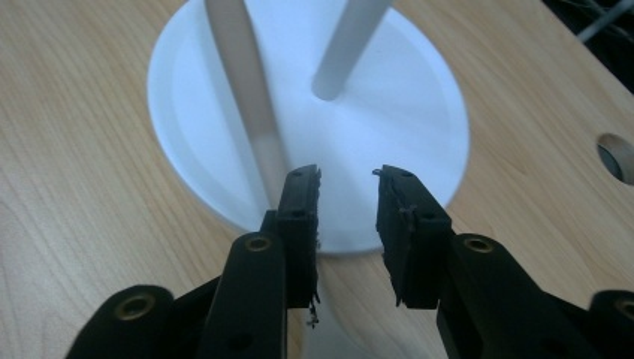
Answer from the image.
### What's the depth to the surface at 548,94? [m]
0.283 m

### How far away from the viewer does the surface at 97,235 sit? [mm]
155 mm

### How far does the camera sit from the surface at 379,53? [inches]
9.3 in

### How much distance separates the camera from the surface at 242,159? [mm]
179 mm

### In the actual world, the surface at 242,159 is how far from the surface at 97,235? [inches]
3.1 in

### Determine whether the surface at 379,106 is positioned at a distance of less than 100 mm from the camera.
no

